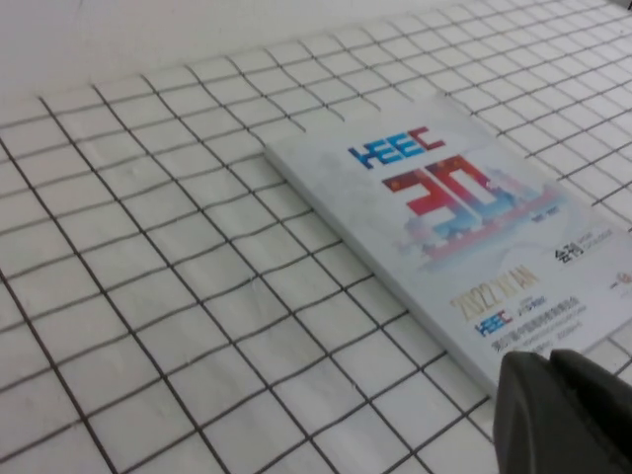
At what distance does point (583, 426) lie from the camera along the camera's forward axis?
0.270 feet

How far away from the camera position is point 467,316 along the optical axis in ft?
1.479

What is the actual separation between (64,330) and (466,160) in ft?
1.328

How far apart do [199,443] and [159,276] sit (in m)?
0.136

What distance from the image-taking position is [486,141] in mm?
635

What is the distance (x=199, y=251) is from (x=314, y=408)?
157 millimetres

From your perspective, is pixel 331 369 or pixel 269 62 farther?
pixel 269 62

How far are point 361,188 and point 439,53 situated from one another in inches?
12.82

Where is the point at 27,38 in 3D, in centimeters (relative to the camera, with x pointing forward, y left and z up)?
(52.9, 25.1, 18.2)

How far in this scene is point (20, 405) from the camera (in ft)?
1.153

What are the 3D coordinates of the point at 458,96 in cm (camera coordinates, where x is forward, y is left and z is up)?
(70.4, -17.2, 17.5)

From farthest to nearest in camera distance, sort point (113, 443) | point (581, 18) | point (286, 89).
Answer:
point (581, 18) → point (286, 89) → point (113, 443)

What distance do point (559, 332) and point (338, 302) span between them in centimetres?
16.9

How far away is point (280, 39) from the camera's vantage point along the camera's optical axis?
28.27 inches

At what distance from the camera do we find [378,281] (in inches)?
18.63

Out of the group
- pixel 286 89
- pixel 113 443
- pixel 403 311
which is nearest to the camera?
pixel 113 443

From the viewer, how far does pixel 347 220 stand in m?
0.507

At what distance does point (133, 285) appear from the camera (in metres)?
0.429

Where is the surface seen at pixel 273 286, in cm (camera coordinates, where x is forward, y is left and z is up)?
(45.1, 3.0, -3.2)

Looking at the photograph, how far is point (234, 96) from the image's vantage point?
0.631 m

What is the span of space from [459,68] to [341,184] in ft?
1.025

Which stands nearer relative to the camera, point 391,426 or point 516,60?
point 391,426
